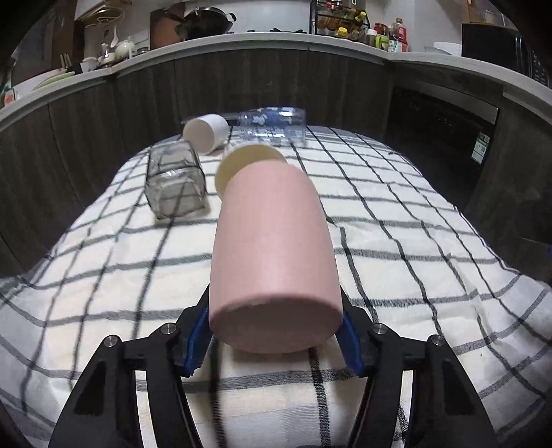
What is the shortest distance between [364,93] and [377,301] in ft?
3.255

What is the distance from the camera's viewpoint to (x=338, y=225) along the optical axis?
0.207 m

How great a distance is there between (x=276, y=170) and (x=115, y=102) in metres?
1.215

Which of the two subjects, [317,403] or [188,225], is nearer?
[317,403]

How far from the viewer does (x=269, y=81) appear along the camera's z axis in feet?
2.467

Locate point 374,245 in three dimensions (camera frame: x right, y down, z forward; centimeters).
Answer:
(9.6, 1.1, 18.6)

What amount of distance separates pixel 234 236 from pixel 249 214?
13 millimetres

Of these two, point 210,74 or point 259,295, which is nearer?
point 259,295

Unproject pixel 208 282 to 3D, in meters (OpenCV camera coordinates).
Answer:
(-0.049, 0.037, 0.153)

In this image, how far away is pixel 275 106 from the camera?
833mm

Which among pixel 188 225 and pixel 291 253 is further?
pixel 188 225

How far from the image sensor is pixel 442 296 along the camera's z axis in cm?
13.9

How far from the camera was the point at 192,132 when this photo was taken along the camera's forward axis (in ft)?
1.044

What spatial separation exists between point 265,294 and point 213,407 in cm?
8.4

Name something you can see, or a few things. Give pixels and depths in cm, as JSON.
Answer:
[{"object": "pink cup", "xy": [272, 247], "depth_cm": 8.3}, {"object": "checked cloth", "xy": [396, 240], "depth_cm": 19.1}]

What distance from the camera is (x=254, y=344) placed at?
0.092 metres

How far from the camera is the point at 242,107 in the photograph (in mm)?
833

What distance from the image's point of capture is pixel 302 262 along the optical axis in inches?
3.18
